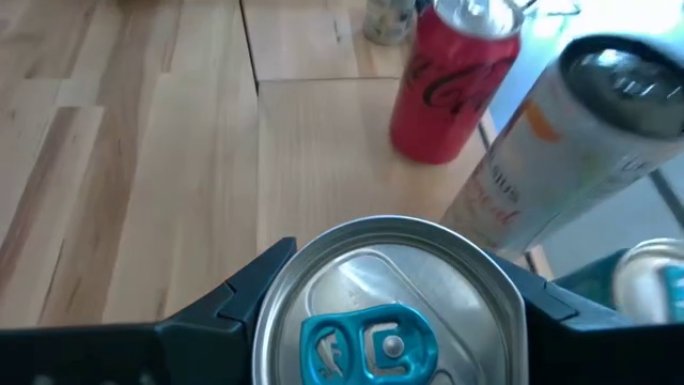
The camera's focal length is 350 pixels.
In this image, the depth of pixel [44, 108] is roughly 34 cm.
Taking pixel [268, 306] as the reference, pixel [506, 225] is farther away by 12 cm.
Relative to pixel [501, 279], pixel [67, 170] is further back by 24 cm.
The z-distance from the camera to pixel [417, 362] is 6 cm.
Along the camera's viewing axis, pixel [441, 154] is 27 cm out.
The straight-line distance between pixel [506, 225] and pixel [268, 306] is 16 cm.
